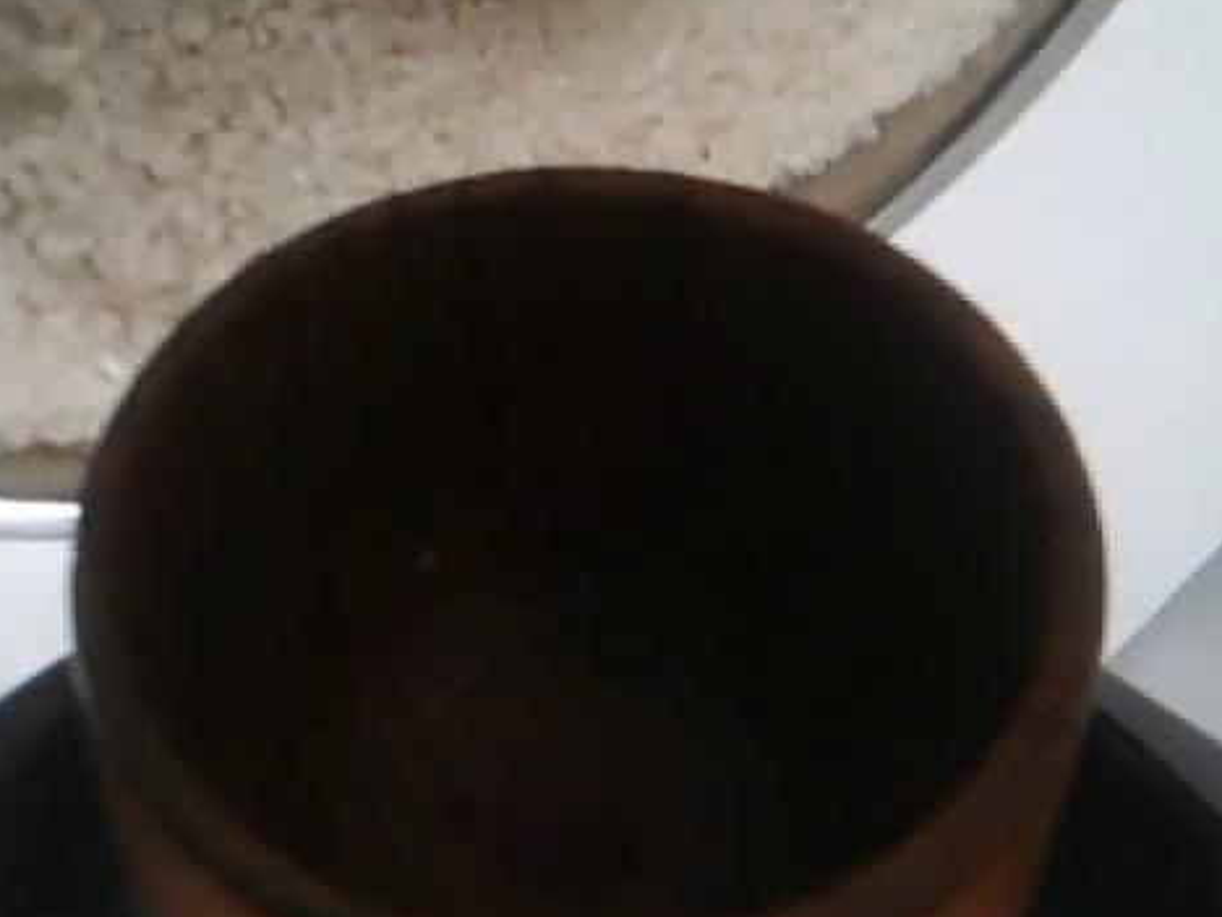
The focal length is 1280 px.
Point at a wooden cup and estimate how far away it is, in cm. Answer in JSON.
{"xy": [586, 518], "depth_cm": 13.0}
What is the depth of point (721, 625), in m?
0.130
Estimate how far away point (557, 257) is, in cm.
11.1
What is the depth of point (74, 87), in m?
0.130
